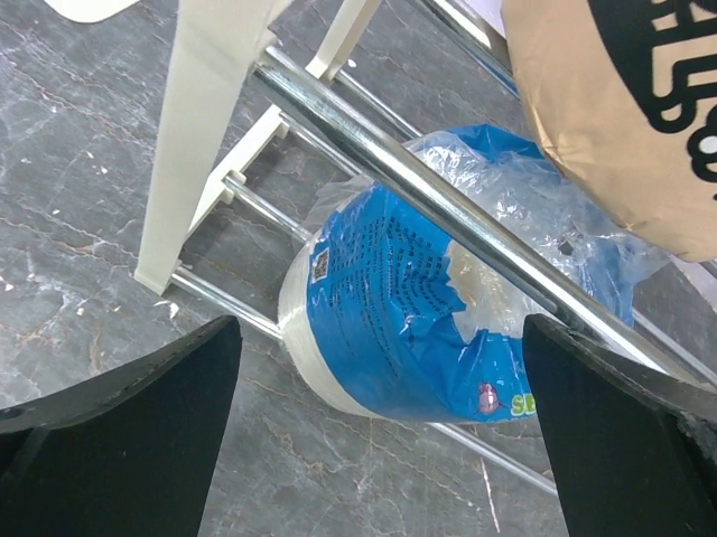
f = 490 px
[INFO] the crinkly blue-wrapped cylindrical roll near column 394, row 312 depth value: 15.4 centimetres
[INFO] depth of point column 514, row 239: 11.5 centimetres
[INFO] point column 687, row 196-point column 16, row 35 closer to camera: Point column 687, row 196
